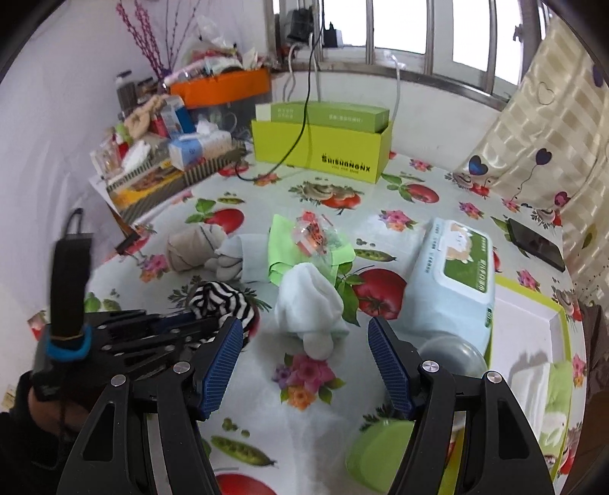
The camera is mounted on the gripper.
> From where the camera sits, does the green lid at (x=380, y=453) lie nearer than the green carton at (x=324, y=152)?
Yep.
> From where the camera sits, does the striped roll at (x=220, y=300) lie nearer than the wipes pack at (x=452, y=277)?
Nope.
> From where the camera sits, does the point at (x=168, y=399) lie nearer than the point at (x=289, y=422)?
Yep.
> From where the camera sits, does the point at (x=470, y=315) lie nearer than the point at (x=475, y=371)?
Nope.
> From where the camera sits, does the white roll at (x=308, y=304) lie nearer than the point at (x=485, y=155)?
Yep.
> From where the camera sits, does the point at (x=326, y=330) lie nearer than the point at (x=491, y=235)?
Yep.
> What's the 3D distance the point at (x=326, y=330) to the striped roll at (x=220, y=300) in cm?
Approximately 10.0 cm.
